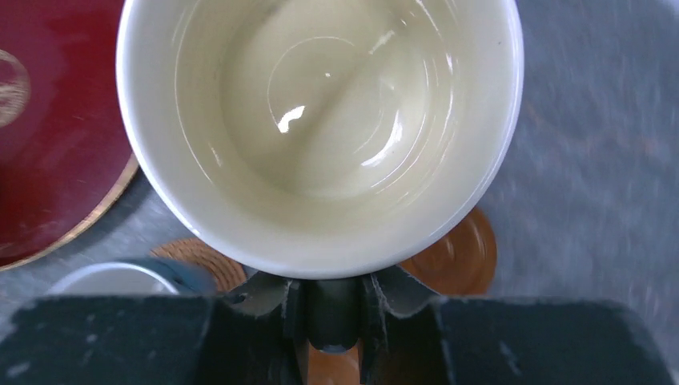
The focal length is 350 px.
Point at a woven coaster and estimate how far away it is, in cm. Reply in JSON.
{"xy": [187, 250], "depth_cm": 28.5}
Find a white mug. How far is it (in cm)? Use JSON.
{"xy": [321, 112], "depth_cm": 12.1}
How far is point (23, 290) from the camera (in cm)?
27.9
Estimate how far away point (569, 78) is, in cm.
32.3
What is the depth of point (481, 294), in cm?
29.5
